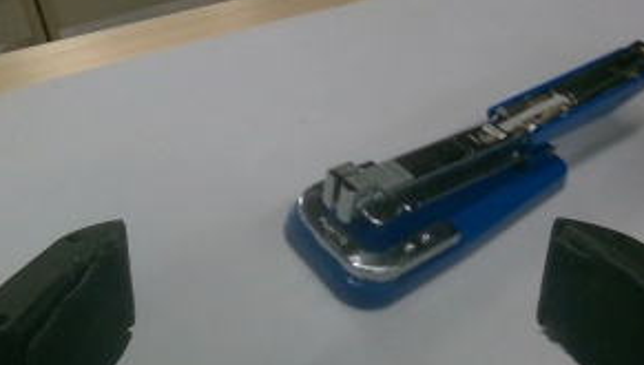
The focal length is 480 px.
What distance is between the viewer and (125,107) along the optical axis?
26.1cm

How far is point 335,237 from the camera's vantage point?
177 millimetres

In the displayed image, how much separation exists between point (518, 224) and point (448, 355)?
78 mm

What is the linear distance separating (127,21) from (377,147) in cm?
136.6

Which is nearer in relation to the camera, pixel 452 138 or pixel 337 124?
pixel 452 138

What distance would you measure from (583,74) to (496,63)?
84 millimetres

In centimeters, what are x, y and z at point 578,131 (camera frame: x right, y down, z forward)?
(13.9, -2.7, 27.4)

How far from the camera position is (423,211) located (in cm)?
18.9

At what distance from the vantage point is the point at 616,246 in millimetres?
82

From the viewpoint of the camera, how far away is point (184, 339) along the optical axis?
159 millimetres

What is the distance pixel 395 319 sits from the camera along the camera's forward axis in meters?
0.173

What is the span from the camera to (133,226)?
0.196 metres

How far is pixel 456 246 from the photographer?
18.9cm

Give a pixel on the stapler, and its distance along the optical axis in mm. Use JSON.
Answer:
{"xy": [470, 169], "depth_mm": 203}

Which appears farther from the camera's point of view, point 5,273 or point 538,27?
point 538,27

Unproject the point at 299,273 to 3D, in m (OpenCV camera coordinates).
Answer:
(-0.009, 0.035, 0.185)

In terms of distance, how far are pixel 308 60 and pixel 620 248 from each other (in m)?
0.257

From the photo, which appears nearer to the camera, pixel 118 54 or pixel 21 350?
pixel 21 350
